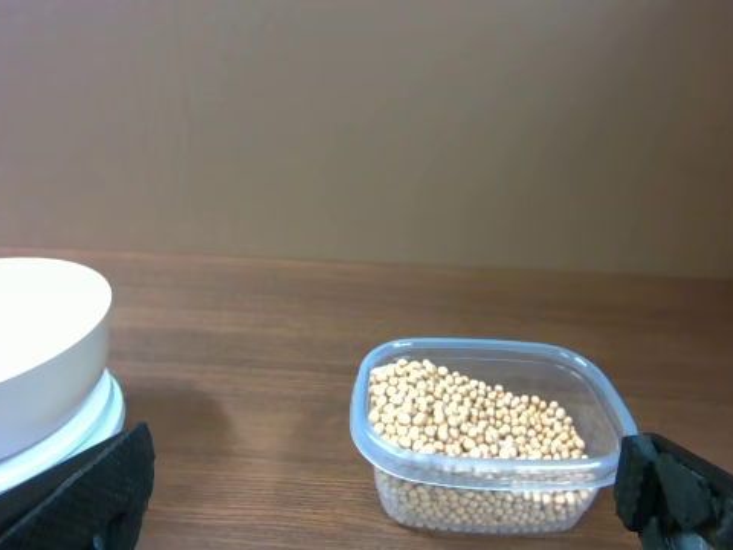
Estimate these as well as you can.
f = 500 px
[request] How far past the fingertips, in the pointing direction, is the bowl @ x=9, y=313? I need it in inches. Leave out the unit.
[reply] 9.2
[request] In which direction and by how much should the end effector translate sideways to align with the bowl @ x=9, y=313? I need it in inches. Leave out the unit. Count right as positive.
[reply] -10.9
